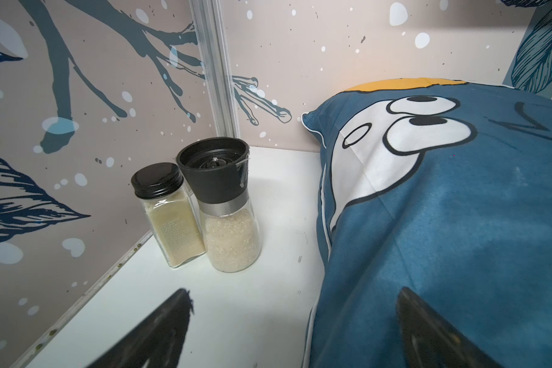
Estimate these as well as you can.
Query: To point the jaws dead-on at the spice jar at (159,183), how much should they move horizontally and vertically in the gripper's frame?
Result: Depth aside, aligning with the spice jar at (159,183) needs a move of 11.9 centimeters left and 0.2 centimeters up.
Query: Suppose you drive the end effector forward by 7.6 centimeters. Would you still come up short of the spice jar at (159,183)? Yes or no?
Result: Yes
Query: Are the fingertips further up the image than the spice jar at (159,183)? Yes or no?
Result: No.
